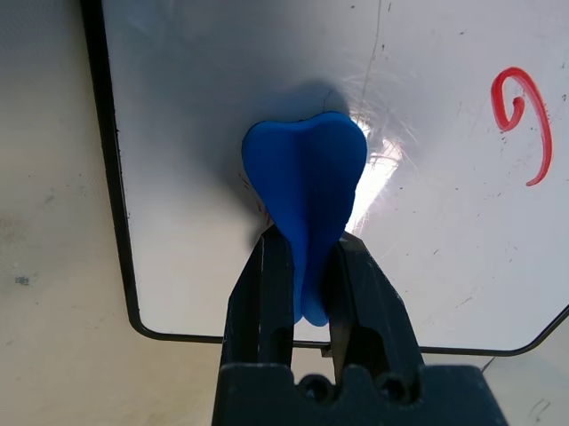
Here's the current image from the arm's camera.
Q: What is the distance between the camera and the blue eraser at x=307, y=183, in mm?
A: I'd estimate 104 millimetres.
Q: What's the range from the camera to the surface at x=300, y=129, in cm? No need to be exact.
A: Its depth is about 10 centimetres.
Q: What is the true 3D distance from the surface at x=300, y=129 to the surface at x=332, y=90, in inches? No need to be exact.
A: Just about 1 inch.
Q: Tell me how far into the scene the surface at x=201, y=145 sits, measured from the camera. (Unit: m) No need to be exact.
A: 0.12 metres, roughly.
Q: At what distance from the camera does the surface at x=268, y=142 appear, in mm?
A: It's about 100 millimetres away.
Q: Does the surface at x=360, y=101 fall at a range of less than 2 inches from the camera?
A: No
